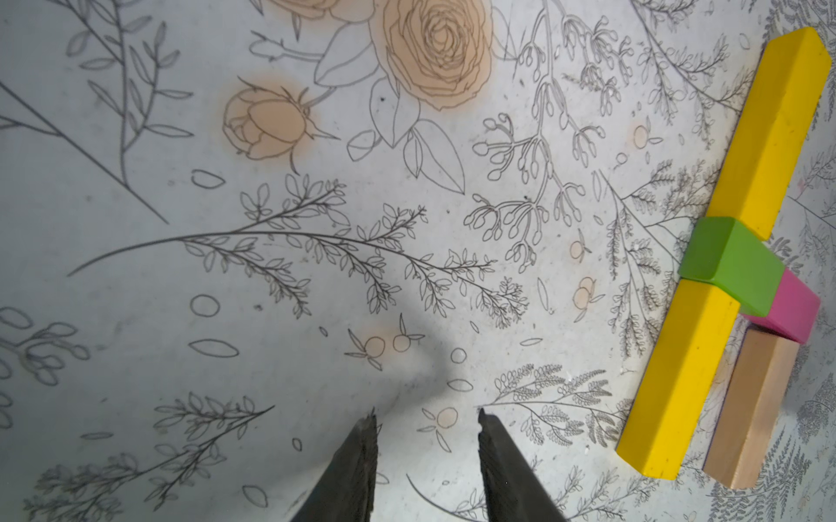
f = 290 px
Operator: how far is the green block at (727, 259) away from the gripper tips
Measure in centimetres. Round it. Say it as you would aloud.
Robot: sixteen centimetres
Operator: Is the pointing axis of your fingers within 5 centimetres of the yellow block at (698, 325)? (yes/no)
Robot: no
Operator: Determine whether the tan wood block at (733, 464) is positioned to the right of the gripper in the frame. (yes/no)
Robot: yes
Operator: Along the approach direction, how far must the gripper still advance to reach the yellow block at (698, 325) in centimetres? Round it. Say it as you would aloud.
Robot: five centimetres
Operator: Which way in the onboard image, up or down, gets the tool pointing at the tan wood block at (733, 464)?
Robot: down
